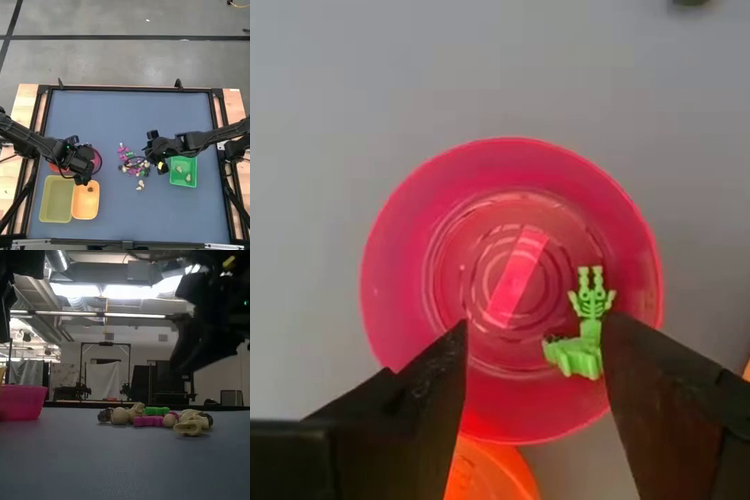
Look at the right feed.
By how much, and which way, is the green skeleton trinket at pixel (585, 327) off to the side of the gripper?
right 35 millimetres
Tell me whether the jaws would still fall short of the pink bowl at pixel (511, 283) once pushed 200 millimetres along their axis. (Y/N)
N
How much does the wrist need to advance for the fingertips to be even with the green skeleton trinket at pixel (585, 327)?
approx. 77 millimetres
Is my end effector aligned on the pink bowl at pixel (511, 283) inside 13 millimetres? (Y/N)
N
